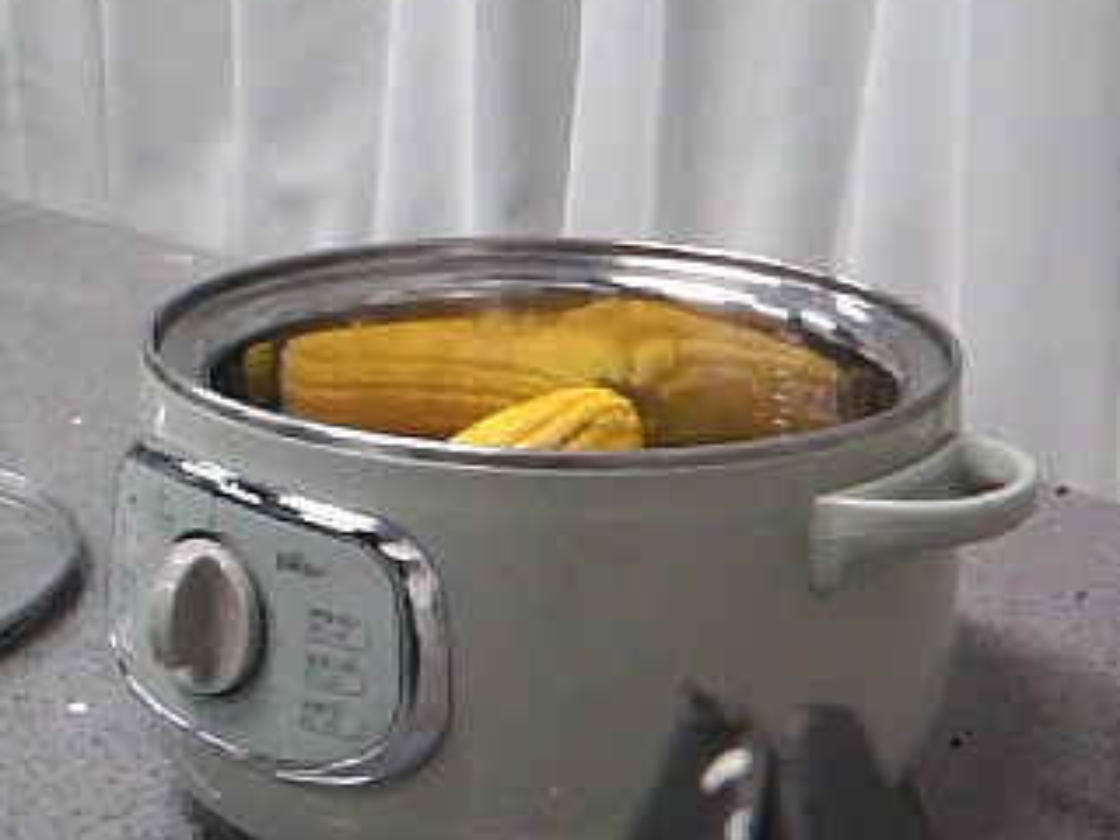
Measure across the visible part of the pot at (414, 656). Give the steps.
Actual size ≈ 22.9 cm
Edge pixels: (110, 572), (953, 572)
Size in pixels = 953 - 110 = 843 px
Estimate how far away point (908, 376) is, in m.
0.525
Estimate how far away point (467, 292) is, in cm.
60.7
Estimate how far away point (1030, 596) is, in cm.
67.3
